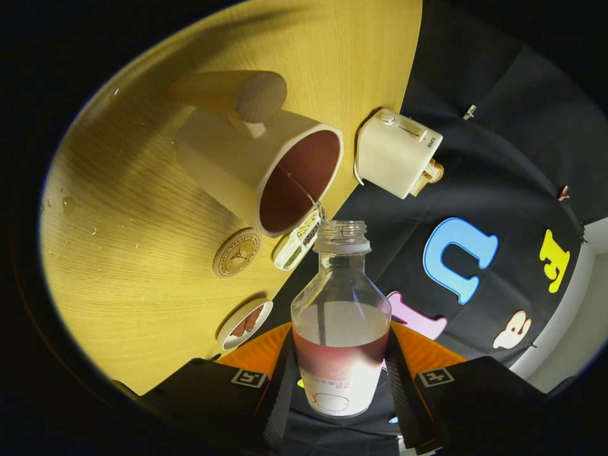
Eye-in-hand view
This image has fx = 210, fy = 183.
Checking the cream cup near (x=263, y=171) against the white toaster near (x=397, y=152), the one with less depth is the cream cup.
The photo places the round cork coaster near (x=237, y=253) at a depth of 26.7 centimetres.
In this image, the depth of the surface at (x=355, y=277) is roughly 10.4 centimetres.
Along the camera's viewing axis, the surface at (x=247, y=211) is 9.1 centimetres out.
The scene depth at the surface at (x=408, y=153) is 34.0 centimetres.
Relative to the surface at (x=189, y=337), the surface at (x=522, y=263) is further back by 26.1 centimetres.
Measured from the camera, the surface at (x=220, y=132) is 8.9 centimetres away.
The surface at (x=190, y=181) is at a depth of 16.3 centimetres.
